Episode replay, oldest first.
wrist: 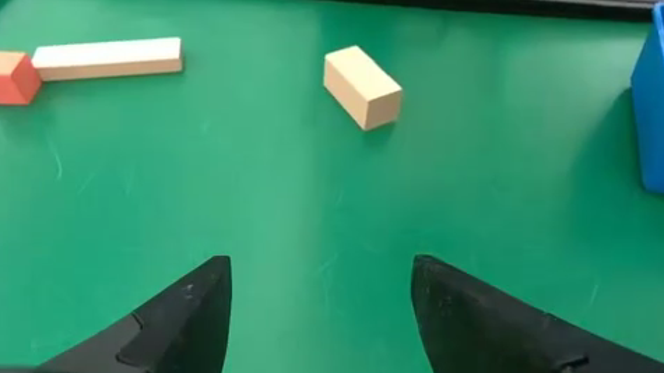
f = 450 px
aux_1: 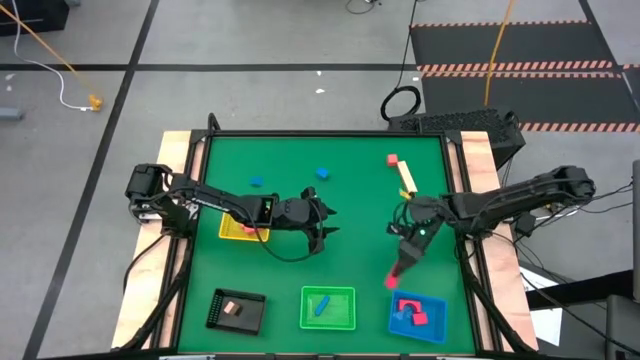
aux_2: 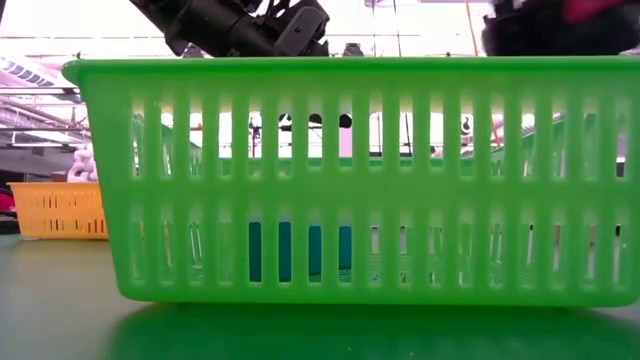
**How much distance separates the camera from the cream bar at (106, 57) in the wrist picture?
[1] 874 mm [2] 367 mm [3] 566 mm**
[2]

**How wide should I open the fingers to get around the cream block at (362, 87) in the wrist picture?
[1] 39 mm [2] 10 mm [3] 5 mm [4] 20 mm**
[1]

